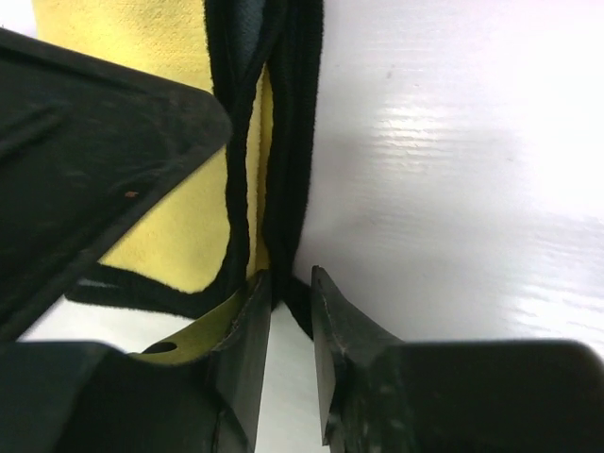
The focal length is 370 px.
Seen from the camera, of pixel (26, 212) and pixel (458, 32) the further one is pixel (458, 32).
Of pixel (204, 416) and pixel (526, 281), the one nearer the lens is pixel (204, 416).
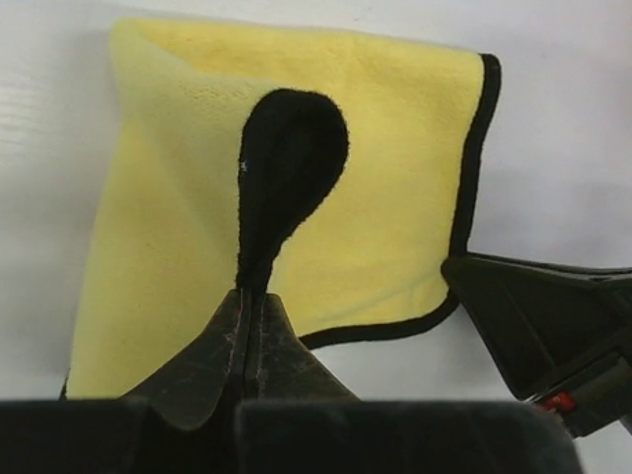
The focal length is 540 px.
Seen from the camera, of pixel (304, 99) and pixel (258, 22) the further one is pixel (258, 22).
Of pixel (186, 148) and pixel (566, 462), the one nearer the lens is pixel (566, 462).
